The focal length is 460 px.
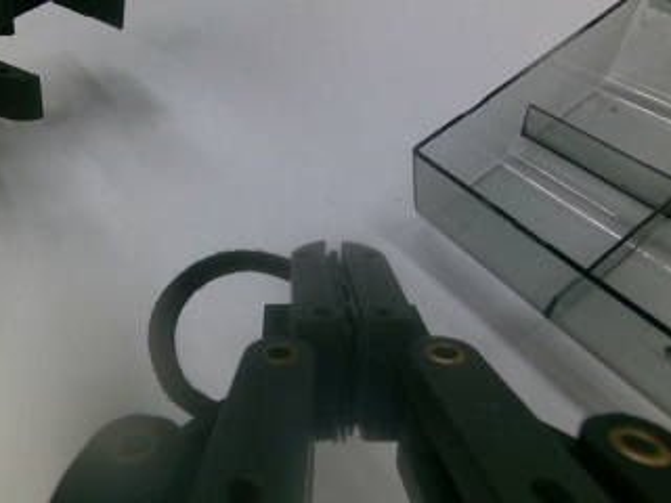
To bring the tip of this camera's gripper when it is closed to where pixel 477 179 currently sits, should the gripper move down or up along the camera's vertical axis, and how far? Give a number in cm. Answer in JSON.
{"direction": "up", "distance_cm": 3.7}

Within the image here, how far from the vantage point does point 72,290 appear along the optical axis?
0.661 feet

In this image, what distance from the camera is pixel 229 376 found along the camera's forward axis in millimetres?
169

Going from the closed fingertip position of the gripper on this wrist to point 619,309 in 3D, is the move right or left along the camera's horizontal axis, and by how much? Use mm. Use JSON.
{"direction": "right", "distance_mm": 72}

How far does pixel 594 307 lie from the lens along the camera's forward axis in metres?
0.128

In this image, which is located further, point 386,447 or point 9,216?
point 9,216

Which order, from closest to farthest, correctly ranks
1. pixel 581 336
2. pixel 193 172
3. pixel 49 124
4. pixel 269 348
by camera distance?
pixel 269 348
pixel 581 336
pixel 193 172
pixel 49 124

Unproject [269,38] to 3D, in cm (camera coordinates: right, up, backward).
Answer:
(-4.2, 13.5, -28.5)

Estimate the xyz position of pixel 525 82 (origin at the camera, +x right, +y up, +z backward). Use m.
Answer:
(0.068, 0.061, -0.171)

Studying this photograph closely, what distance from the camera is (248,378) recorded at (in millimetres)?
64

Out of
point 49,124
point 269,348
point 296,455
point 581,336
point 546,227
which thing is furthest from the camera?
point 49,124

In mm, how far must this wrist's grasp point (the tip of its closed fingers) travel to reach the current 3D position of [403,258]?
79

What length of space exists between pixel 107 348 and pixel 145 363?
20 mm

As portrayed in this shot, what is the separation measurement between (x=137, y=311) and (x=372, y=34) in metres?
0.204

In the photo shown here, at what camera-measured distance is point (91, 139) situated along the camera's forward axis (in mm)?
261

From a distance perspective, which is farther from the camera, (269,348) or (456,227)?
(456,227)

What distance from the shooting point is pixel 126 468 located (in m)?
0.050

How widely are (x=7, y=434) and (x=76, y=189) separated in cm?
12.9

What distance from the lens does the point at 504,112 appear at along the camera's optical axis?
0.576 ft

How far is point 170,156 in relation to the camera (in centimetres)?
24.1

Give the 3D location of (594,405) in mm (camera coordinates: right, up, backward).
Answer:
(80, -48, -148)

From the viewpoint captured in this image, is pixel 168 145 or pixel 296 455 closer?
pixel 296 455

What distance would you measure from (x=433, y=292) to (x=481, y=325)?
0.021 metres

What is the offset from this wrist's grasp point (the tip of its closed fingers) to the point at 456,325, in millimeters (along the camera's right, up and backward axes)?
(45, -20, -55)

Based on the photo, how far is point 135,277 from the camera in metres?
0.200

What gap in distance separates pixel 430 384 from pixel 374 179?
0.511 feet

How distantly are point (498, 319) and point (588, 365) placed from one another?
0.030 metres
